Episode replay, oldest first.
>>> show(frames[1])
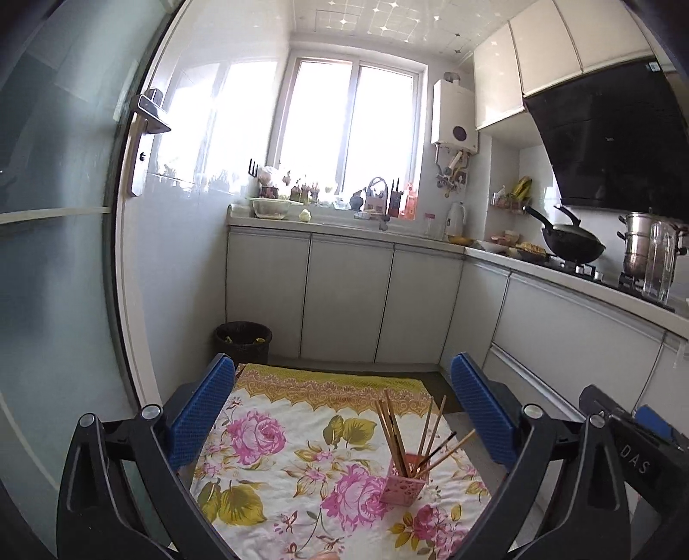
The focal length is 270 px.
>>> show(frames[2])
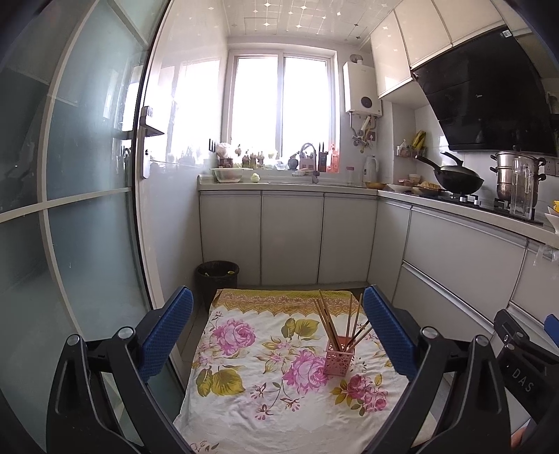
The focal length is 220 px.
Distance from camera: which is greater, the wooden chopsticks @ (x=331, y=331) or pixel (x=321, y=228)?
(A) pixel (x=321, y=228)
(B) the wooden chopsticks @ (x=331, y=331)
A
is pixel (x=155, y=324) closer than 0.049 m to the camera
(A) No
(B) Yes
A
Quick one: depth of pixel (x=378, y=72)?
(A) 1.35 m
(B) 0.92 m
A
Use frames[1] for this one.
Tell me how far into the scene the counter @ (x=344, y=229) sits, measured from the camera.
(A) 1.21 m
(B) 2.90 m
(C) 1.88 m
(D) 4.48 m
A
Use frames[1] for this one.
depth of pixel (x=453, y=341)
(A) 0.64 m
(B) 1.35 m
B
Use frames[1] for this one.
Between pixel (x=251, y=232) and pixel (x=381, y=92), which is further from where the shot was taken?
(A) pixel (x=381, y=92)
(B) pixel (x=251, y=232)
A
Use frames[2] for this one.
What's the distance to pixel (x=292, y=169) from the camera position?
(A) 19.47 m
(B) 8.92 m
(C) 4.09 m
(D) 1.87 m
D
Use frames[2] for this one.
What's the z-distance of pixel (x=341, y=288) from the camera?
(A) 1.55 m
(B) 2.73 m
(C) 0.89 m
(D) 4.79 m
A
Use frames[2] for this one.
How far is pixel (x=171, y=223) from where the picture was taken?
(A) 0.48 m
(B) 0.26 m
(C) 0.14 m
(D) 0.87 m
D
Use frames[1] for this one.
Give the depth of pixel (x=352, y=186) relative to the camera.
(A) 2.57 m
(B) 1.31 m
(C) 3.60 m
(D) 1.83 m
D
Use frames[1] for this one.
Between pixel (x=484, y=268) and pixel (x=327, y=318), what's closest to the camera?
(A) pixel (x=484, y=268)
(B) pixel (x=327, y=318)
A
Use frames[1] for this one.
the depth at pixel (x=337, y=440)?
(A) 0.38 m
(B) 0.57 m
B
